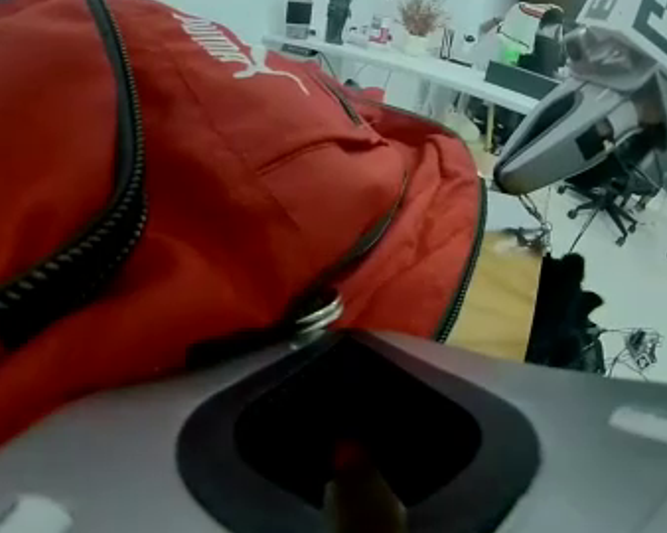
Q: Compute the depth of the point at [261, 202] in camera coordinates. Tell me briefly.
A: Roughly 9.5 centimetres from the viewpoint.
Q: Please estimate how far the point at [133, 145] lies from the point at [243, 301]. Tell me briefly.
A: About 5.1 centimetres, straight-line.
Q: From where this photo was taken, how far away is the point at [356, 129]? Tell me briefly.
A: It's about 15.0 centimetres away.
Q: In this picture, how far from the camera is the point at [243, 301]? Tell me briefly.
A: It's about 8.2 centimetres away.
